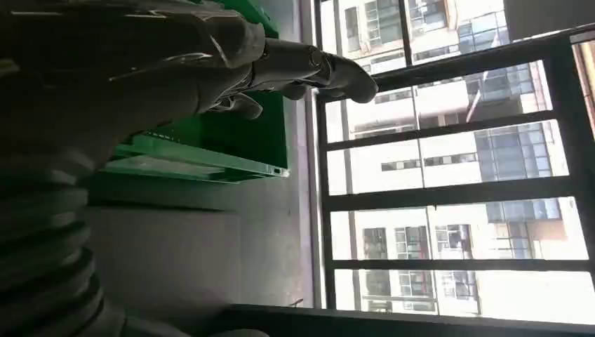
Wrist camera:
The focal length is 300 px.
Point (254, 323) and point (98, 252): which is further from the camera? Answer in a sentence.
Comparing point (98, 252) and point (254, 323), the more distant object is point (254, 323).
Report the depth value at point (384, 88). Answer in a sentence.
The camera is separated from point (384, 88) by 336.1 centimetres.
Between point (98, 252) and point (384, 88), how far is it? Answer in a sentence.
Measured in 3D, the distance from point (384, 88) to point (98, 252) is 342.9 centimetres.
